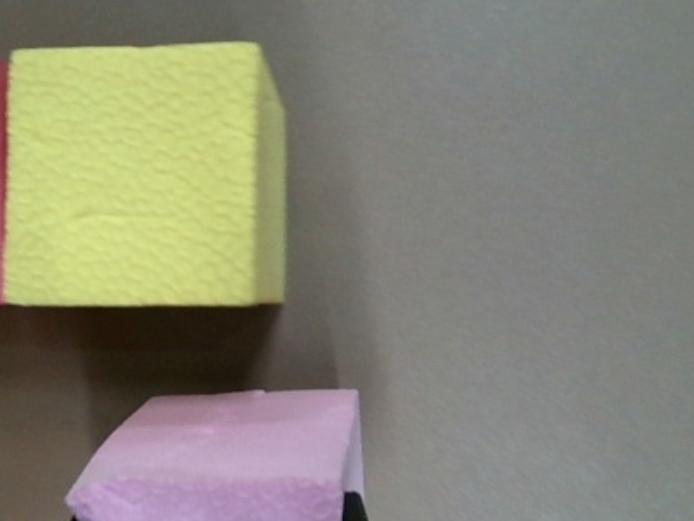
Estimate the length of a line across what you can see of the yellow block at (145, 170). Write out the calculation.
Physical size: about 5.8 cm
Edge pixels: (145, 49), (145, 303)
Size in the image = 303 - 49 = 254 px
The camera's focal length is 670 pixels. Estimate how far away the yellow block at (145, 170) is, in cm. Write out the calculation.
Depth = focal length * physical size / size in the image = 670 * 5.8 / 254 = 15.3 cm
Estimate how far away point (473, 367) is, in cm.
20.2
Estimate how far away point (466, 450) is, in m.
0.201
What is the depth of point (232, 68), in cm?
15.0
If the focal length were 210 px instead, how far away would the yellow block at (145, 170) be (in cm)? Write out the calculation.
Depth = focal length * physical size / size in the image = 210 * 5.8 / 254 = 4.8 cm
